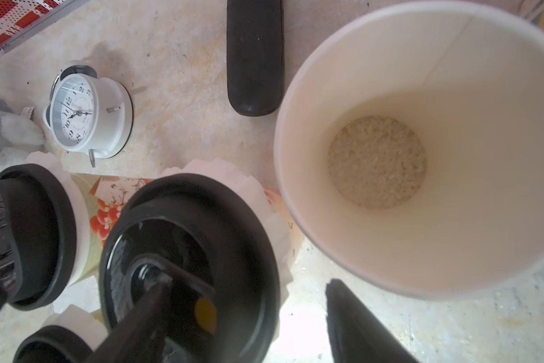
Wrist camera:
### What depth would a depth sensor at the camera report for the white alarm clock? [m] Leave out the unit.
0.341

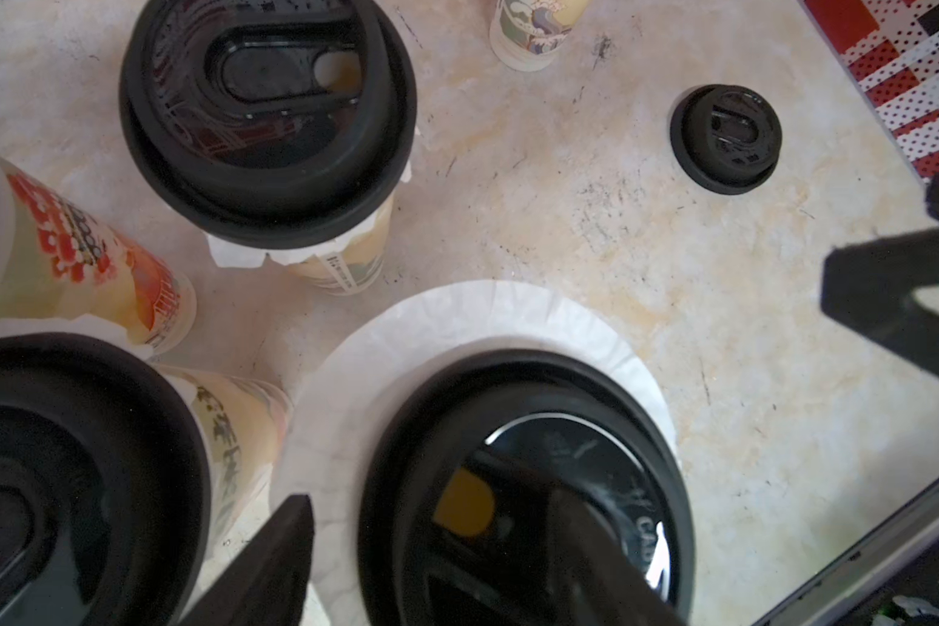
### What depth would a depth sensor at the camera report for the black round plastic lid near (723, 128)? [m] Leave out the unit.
0.326

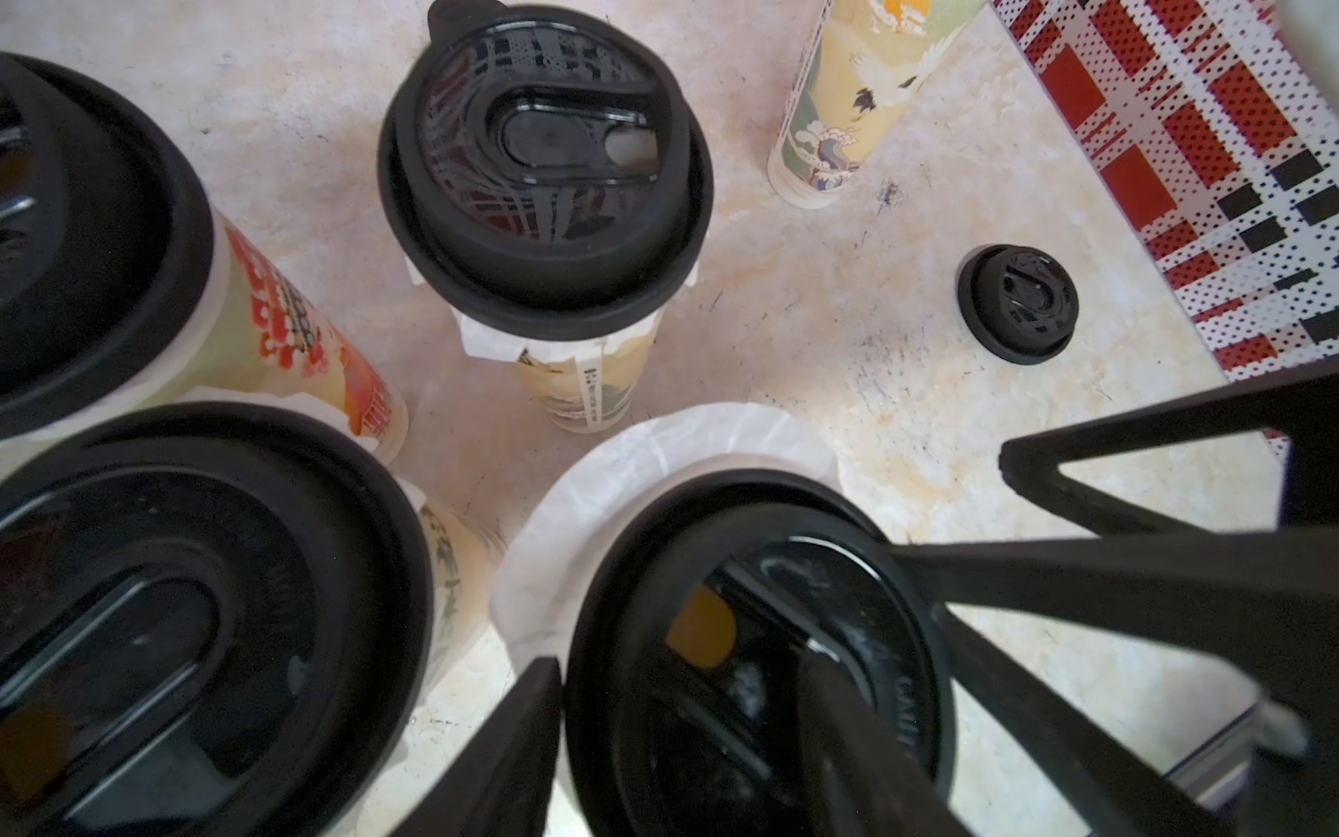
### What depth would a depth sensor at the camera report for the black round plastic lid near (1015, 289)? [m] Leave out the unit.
0.341

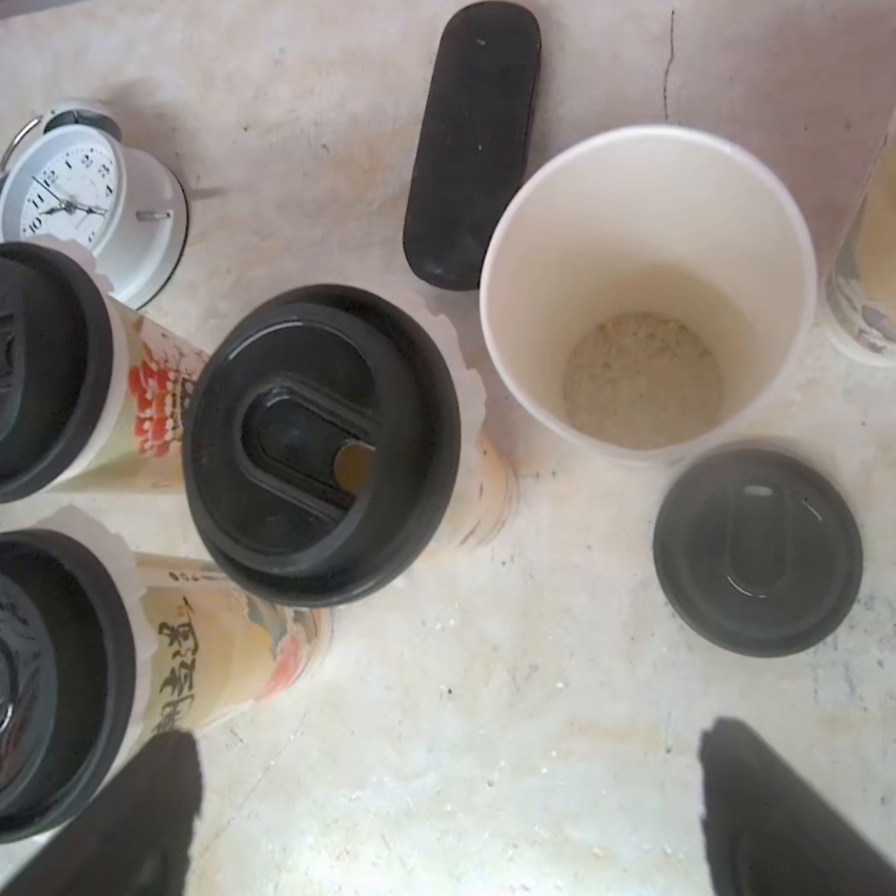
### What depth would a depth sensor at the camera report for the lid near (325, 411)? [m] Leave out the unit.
0.179

